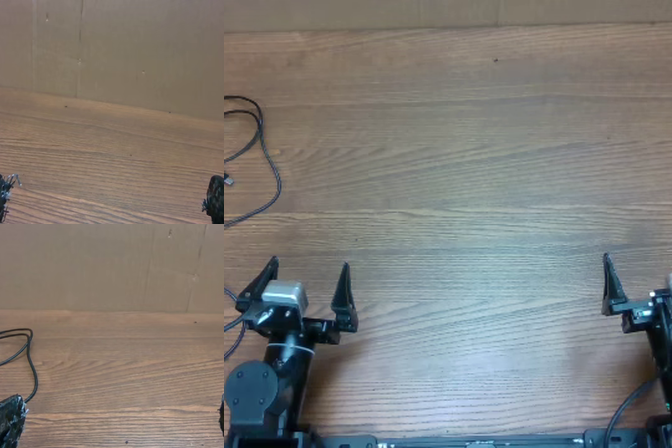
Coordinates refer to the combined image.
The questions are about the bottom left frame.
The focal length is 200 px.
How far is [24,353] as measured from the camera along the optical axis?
1.373 ft

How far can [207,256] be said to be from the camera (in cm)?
56.8

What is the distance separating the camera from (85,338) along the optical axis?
0.475 meters

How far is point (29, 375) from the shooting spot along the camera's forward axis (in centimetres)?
36.1

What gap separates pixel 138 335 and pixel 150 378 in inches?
6.33

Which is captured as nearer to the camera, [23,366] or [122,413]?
[122,413]

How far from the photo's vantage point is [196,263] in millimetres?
576

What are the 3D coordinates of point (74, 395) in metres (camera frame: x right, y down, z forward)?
(-0.058, 0.094, 0.325)

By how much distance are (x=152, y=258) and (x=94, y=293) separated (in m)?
0.195

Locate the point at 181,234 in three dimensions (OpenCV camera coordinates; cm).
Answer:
(19.0, -27.8, 53.8)

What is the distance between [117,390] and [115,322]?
259mm

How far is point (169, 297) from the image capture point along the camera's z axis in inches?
24.42

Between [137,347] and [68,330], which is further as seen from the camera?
[68,330]

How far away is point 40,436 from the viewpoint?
0.263 meters

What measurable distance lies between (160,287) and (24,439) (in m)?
0.512

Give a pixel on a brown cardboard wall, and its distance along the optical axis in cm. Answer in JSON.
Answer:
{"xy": [175, 261], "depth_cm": 57.0}

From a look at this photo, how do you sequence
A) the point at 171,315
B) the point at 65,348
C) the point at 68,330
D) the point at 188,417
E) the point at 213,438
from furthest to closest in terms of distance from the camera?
the point at 171,315 > the point at 68,330 > the point at 65,348 > the point at 188,417 > the point at 213,438

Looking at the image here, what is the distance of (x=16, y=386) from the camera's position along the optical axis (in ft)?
1.108
